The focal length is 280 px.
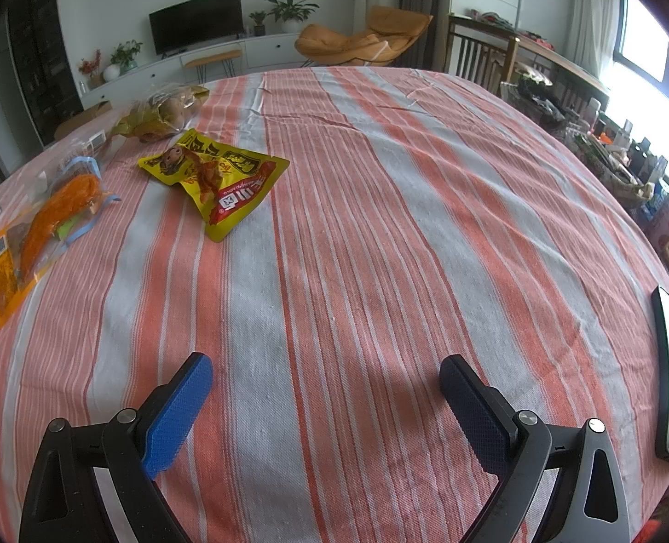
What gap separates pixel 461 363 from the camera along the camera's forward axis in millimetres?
97

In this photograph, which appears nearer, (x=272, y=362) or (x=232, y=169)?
(x=272, y=362)

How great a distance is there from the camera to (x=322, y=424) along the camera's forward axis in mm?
100

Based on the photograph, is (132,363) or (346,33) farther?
(346,33)

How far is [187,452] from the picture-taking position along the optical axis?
88 millimetres

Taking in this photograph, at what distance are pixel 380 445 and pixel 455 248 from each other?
11.4 centimetres

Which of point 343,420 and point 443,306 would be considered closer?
point 343,420

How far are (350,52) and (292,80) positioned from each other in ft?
4.387

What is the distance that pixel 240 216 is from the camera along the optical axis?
0.535 ft

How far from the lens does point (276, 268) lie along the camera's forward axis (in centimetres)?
14.6

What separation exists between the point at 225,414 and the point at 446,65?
2472 millimetres

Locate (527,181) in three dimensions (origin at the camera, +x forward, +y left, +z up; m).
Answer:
(0.210, -0.180, 0.084)

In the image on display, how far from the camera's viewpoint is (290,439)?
0.096 m

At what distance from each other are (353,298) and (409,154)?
0.490 feet

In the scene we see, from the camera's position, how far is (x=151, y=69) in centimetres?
168.0

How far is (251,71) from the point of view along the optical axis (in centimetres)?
198.7

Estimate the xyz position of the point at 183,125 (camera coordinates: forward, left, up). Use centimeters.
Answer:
(25.5, 16.7, 16.6)
